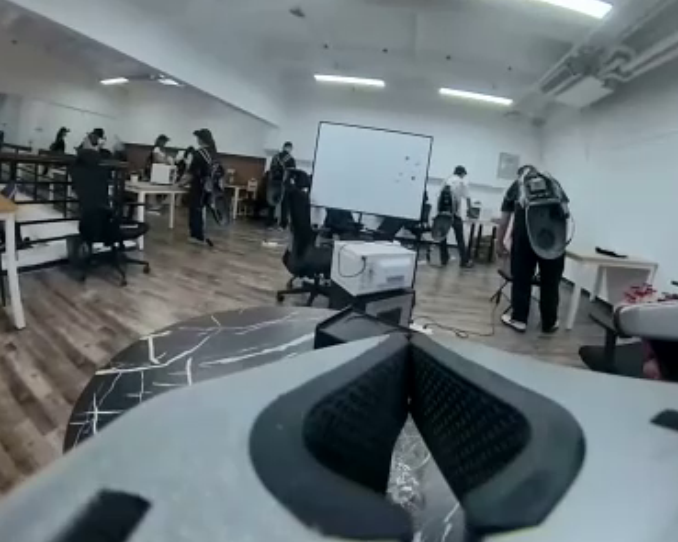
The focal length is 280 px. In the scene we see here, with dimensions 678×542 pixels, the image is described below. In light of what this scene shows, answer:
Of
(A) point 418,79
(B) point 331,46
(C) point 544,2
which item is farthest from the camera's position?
(A) point 418,79

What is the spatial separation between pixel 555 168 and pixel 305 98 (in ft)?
16.556

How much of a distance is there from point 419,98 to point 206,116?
4433mm

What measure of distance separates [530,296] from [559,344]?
512mm

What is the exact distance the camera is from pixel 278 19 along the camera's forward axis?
10.293 ft

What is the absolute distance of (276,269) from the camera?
3383mm

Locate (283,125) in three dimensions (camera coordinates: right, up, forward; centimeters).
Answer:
(-120.7, 281.5, 507.3)

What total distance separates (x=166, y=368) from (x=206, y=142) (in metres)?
3.780

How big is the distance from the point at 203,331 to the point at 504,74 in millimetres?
5115

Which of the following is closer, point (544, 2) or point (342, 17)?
point (544, 2)

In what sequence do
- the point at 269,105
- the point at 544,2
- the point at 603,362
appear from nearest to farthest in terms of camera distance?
the point at 603,362, the point at 544,2, the point at 269,105

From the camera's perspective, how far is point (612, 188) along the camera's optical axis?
7.619ft

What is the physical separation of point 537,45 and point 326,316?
420.0 cm

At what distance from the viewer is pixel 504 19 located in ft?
6.531

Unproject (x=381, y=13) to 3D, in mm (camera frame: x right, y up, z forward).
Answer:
(390, 3325, 2599)

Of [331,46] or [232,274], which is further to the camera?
[331,46]

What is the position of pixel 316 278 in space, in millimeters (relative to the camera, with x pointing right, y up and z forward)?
(-197, -67, 2543)

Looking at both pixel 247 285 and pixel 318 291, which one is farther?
pixel 247 285

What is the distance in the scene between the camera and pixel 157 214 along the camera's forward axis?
5344 mm

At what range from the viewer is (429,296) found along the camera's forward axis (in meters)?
2.966

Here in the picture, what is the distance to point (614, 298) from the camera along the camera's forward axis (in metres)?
2.392

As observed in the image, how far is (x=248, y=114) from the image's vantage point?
457.1 cm

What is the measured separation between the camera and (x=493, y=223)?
4.164 meters
